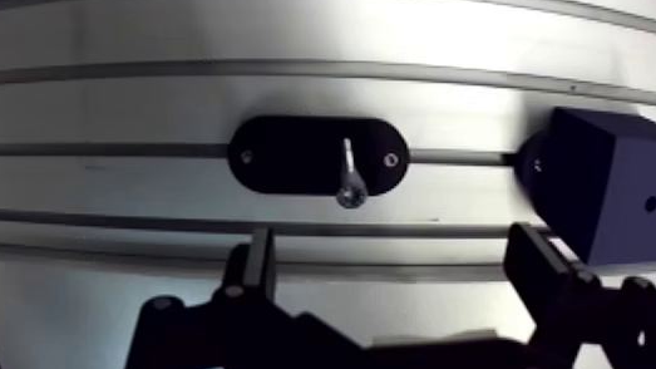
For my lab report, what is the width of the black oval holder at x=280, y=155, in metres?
0.044m
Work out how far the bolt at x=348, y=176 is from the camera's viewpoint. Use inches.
9.4in
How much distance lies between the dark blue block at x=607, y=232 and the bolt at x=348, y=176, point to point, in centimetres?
14.7cm
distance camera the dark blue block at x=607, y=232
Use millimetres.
224mm
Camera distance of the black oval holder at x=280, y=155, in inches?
10.4in
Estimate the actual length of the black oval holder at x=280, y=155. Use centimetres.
10.4cm
